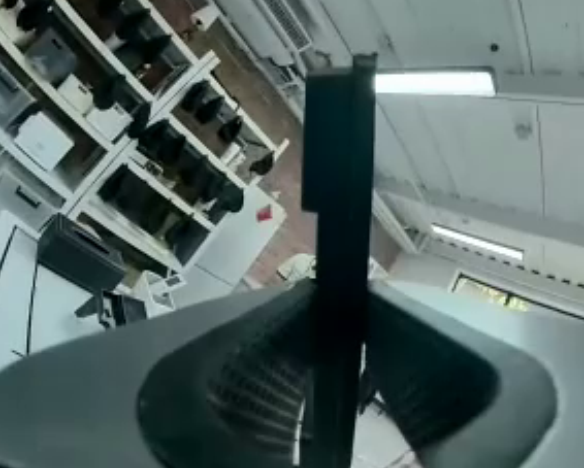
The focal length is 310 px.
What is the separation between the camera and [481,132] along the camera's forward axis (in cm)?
233.9

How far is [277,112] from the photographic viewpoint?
345.2 centimetres

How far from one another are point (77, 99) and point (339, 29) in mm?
2189

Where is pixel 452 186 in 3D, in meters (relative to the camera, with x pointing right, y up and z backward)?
(1.946, 0.491, -3.485)

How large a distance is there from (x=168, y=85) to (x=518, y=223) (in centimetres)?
379.2

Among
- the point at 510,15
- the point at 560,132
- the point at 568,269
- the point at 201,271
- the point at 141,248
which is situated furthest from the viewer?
the point at 568,269

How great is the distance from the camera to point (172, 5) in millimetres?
2378

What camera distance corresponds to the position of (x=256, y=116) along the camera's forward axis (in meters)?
3.329

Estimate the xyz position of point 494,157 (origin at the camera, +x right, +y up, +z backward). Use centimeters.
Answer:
(190.5, 61.8, -252.4)

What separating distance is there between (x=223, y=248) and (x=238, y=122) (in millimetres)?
1150

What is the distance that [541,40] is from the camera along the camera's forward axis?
1235 millimetres

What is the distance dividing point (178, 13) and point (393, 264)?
5.041 m

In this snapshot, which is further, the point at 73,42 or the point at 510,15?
the point at 73,42

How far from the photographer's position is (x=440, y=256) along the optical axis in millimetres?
5081

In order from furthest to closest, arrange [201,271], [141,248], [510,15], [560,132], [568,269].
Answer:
1. [568,269]
2. [201,271]
3. [141,248]
4. [560,132]
5. [510,15]

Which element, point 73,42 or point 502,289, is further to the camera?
point 502,289

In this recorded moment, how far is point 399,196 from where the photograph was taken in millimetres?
4221

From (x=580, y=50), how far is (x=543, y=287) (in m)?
3.920

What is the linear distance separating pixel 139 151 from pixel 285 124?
1830 millimetres

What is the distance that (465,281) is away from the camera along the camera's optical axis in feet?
15.749

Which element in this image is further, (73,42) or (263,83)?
(263,83)

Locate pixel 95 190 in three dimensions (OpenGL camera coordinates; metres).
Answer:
(-1.404, 0.231, -2.110)

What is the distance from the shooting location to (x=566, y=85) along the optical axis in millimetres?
1305
